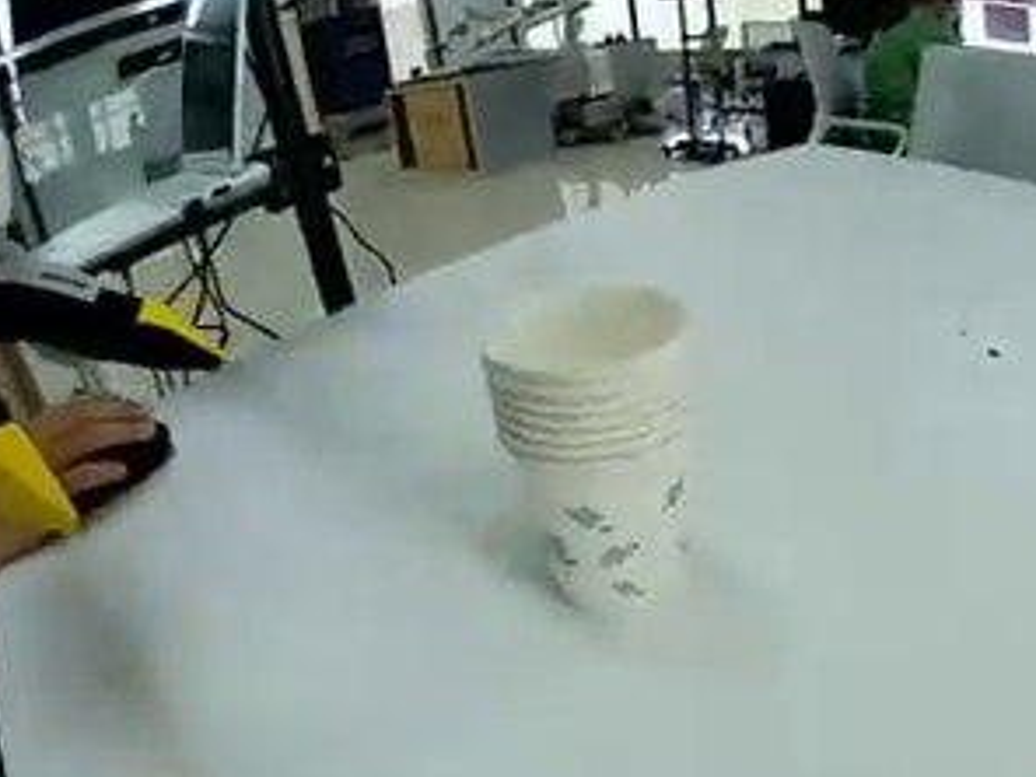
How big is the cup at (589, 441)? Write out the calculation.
Actual size ≈ 12.8 cm
Endpoints: (582, 296), (598, 614)
Size in pixels = √((598 - 582)² + (614 - 296)²) = 318 px
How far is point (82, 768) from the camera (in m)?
0.250
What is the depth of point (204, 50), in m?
0.548
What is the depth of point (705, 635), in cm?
28.5
